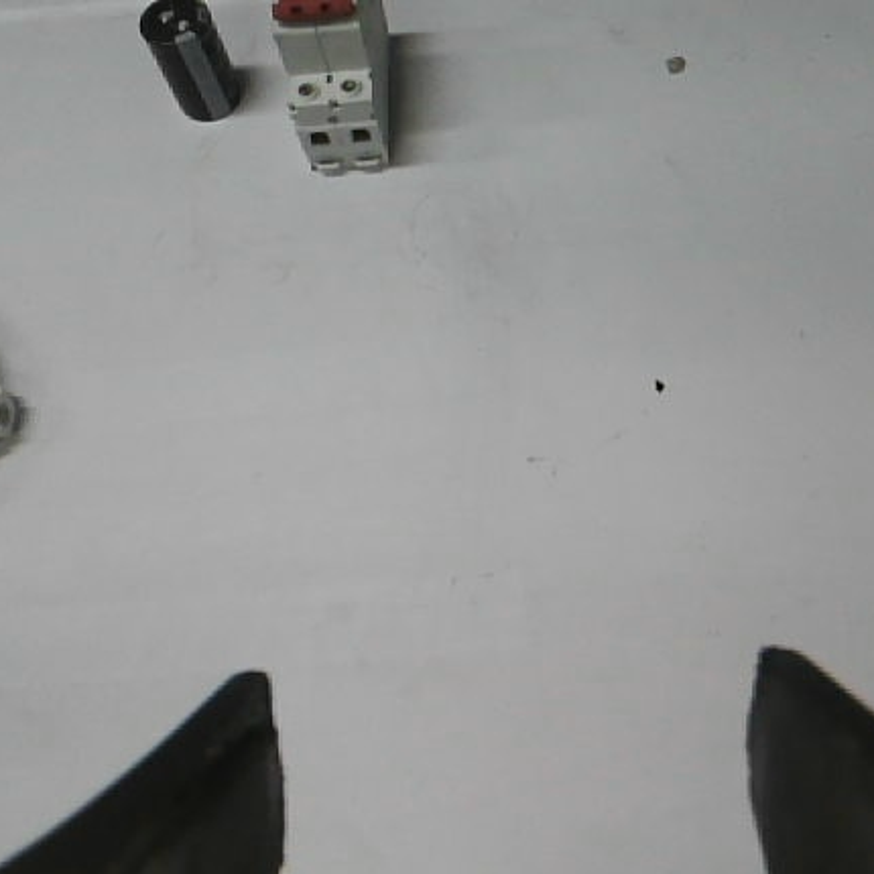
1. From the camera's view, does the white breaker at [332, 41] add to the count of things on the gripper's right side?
no
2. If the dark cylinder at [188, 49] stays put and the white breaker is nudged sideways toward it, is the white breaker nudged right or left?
left
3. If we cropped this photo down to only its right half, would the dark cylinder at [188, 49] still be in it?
no
